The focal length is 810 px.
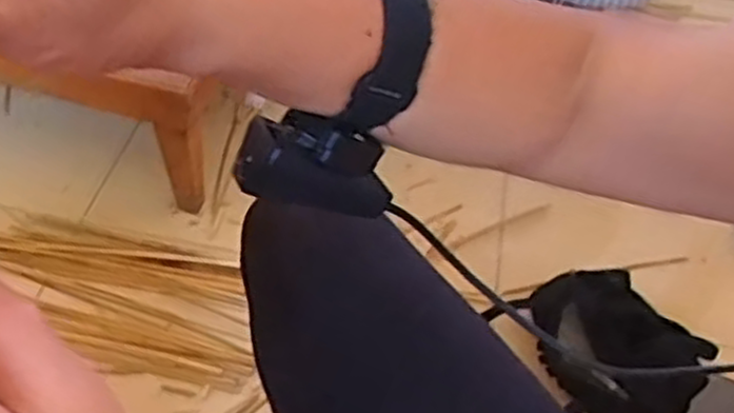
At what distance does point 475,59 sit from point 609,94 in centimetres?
6.3

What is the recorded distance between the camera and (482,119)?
37.1 cm

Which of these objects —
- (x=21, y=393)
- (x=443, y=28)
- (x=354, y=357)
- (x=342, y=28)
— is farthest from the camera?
(x=354, y=357)

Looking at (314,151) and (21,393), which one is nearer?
(21,393)

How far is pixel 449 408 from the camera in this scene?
54.3cm

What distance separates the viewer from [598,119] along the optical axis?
1.213ft

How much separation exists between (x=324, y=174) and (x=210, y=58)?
0.287 feet

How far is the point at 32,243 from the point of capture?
3.446ft

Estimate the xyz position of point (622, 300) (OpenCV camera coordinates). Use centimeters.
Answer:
(31.7, 11.7, 101.7)

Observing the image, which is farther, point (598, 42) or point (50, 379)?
point (598, 42)

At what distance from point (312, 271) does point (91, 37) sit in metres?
0.316

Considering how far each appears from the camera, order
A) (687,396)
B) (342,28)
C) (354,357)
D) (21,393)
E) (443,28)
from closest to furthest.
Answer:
(21,393) → (342,28) → (443,28) → (354,357) → (687,396)

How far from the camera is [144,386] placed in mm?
930

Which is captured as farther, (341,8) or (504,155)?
(504,155)

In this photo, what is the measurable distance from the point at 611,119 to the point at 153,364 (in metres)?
0.725

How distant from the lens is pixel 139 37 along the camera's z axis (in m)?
0.258

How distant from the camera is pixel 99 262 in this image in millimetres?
1038

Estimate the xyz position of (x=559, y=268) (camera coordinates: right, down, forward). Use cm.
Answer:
(25.0, 8.0, 106.2)

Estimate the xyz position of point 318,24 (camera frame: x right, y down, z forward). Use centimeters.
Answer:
(-1.8, -6.8, 30.5)

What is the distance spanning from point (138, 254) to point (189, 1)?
2.706ft

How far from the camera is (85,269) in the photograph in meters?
1.032

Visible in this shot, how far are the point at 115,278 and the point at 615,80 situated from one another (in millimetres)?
802

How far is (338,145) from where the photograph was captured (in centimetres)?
34.3
